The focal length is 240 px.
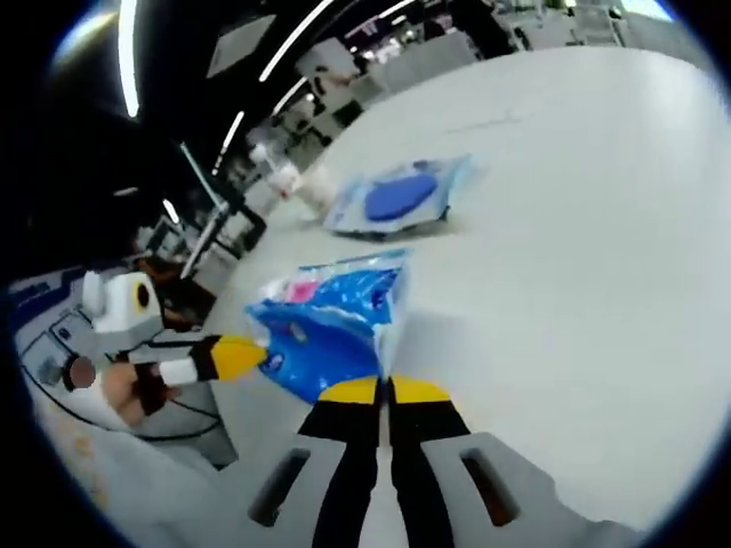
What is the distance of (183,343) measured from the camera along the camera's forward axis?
163 mm

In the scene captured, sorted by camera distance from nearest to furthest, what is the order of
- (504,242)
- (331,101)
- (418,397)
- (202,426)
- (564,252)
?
(418,397) < (564,252) < (504,242) < (202,426) < (331,101)

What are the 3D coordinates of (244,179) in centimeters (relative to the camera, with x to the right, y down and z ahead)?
(-263.8, -176.1, 406.2)

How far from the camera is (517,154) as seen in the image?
21.8 centimetres

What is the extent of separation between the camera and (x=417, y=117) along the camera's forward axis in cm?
48.0

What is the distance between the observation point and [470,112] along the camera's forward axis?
34.8cm

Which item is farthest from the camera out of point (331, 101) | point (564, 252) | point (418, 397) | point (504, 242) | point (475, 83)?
point (331, 101)

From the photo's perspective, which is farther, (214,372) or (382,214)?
(382,214)

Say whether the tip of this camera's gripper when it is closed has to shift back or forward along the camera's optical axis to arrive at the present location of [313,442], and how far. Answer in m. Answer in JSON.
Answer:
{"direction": "back", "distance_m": 0.075}

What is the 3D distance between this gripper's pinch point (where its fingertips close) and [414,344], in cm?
5.0

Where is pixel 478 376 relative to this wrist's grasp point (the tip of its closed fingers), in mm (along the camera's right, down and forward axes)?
(52, 13, 4)

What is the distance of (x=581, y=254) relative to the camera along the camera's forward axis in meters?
0.125

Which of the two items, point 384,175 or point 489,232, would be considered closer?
point 489,232

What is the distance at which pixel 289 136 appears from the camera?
377.9 cm

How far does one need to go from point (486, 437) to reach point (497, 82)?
2.021 ft

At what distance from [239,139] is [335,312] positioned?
4919 mm

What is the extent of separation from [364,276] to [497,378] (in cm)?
10.5

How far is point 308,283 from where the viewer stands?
18.3 centimetres

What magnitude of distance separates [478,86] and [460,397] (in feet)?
2.021

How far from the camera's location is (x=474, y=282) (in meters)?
0.173

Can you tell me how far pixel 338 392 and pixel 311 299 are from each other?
0.286 ft

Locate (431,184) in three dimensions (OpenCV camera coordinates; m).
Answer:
(0.061, -0.096, 0.262)

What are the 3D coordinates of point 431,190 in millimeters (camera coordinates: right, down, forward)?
(61, -89, 260)

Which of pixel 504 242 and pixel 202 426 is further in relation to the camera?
pixel 202 426

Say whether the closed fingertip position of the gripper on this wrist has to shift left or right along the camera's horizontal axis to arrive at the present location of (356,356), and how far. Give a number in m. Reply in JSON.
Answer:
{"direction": "left", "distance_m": 0.023}

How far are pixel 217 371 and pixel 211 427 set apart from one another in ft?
0.757

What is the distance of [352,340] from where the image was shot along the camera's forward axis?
131mm
